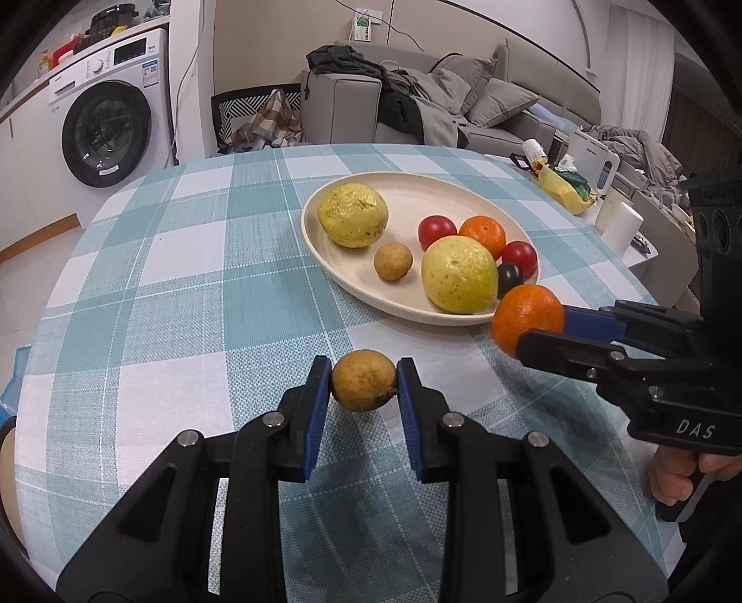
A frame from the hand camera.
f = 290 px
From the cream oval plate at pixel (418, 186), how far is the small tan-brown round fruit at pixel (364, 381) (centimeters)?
23.9

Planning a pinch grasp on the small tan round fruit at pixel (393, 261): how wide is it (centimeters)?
2.7

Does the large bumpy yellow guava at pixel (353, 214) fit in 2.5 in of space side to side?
Yes

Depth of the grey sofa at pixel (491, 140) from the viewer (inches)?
46.1

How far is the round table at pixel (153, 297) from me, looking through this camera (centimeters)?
16.9

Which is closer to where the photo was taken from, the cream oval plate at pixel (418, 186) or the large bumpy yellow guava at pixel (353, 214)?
large bumpy yellow guava

